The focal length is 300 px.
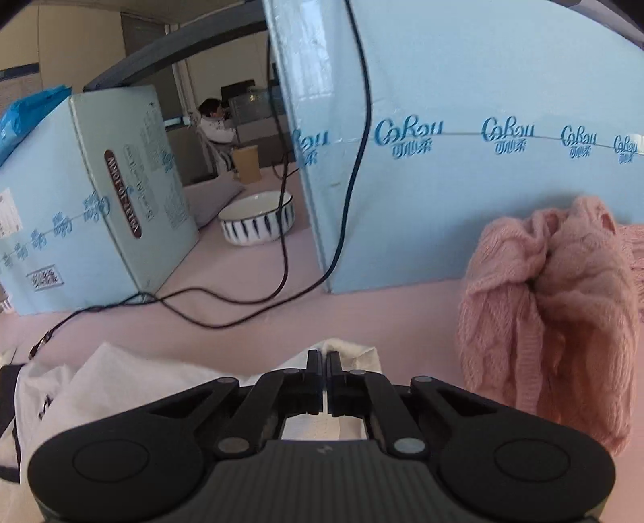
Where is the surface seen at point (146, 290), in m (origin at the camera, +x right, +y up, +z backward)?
(-0.220, -0.006, -0.330)

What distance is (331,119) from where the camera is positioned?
0.624 ft

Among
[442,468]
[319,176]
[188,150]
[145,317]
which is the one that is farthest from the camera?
[188,150]

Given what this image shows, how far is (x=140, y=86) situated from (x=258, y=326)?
14.46 inches

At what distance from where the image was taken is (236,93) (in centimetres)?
277.4

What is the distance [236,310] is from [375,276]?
0.456ft

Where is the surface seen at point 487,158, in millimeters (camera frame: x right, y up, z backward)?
(130, 100, -197)

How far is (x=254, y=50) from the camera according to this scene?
8.981 ft

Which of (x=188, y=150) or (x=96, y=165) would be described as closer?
(x=96, y=165)

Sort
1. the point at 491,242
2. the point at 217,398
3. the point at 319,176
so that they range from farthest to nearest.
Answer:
the point at 319,176 → the point at 491,242 → the point at 217,398

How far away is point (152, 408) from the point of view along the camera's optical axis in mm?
63

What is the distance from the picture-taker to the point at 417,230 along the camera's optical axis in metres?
0.237

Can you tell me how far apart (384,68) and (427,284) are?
0.624 feet

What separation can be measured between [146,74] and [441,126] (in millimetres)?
348

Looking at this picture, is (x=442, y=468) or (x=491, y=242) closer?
(x=442, y=468)

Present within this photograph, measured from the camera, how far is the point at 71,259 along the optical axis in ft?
0.994

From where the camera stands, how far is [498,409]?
6.4 cm

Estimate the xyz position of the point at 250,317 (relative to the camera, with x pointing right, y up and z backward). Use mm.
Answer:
(-67, -29, -274)

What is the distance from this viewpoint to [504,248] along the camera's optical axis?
0.164 metres

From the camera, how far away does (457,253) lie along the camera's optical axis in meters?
0.247

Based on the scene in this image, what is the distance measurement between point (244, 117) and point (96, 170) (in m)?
2.081

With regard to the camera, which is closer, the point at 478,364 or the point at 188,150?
the point at 478,364

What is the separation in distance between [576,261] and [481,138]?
0.120 m
